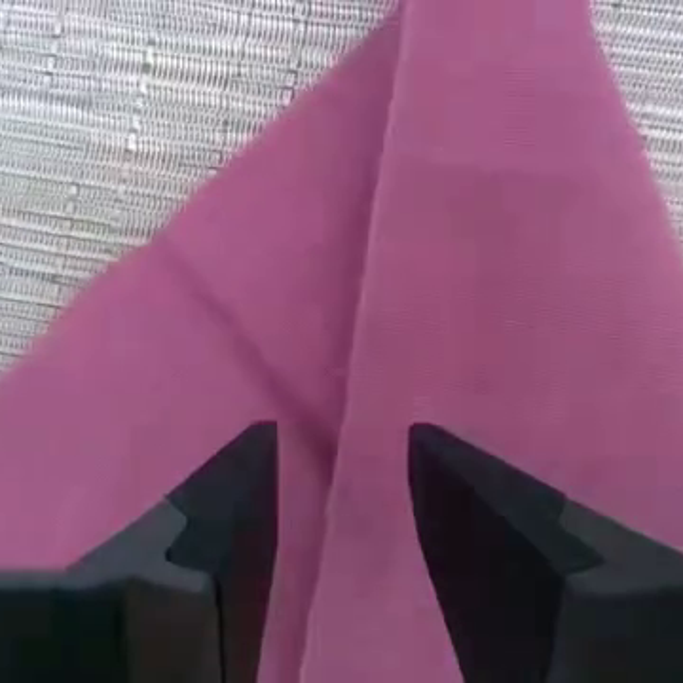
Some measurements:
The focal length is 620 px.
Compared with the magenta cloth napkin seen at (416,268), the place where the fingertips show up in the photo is lower.
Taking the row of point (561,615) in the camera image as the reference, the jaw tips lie above it.
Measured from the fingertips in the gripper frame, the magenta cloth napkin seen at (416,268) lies 1.6 centimetres to the right, 2.6 centimetres up and 3.5 centimetres forward.
